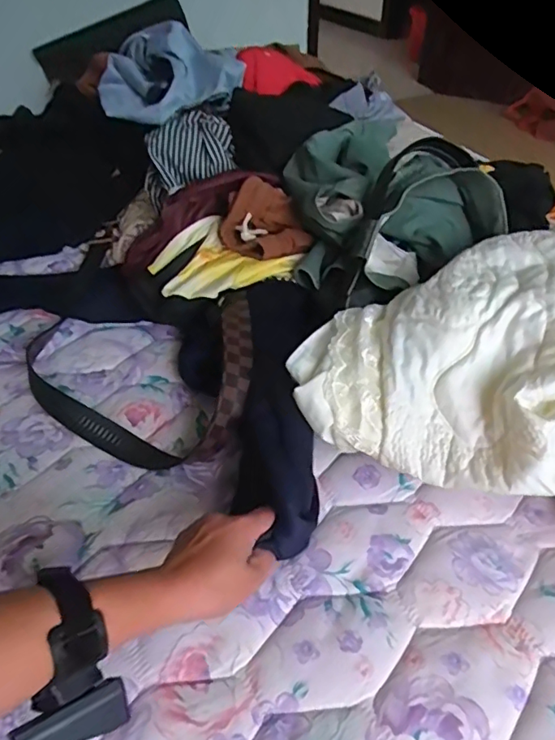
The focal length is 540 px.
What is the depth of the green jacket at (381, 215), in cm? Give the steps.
Edge pixels: (297, 215), (507, 215)
Real size ≈ 27.7 cm
Size in the image = 507 - 297 = 210 px
Distance = focal length · real size / size in the image = 540 · 27.7 / 210 = 71.2 cm
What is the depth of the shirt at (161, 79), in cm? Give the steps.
Edge pixels: (100, 103), (235, 50)
Real size ≈ 26.4 cm
Size in the image = √((235 - 100)² + (103 - 50)²) = 145 px
Distance = focal length · real size / size in the image = 540 · 26.4 / 145 = 98.3 cm
